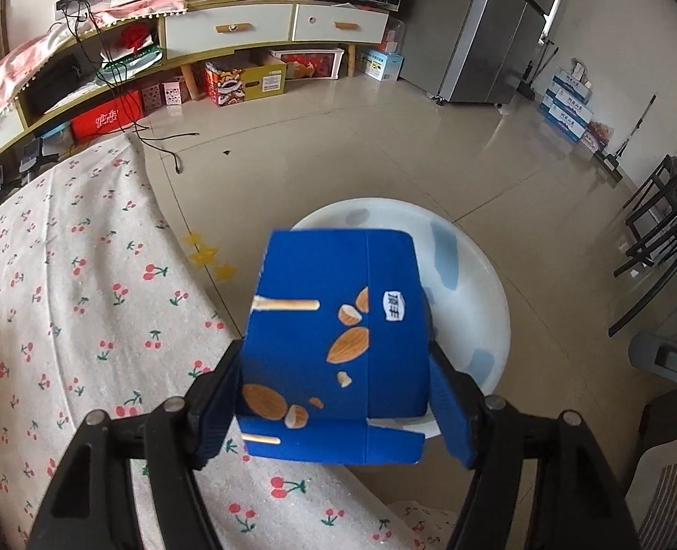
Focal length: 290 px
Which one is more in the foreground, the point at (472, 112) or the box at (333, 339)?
It's the box at (333, 339).
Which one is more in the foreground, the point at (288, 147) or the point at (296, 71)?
It's the point at (288, 147).
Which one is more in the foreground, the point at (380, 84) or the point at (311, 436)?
It's the point at (311, 436).
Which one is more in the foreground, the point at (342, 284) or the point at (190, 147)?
It's the point at (342, 284).
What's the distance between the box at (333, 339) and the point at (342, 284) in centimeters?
2.3 centimetres or so.
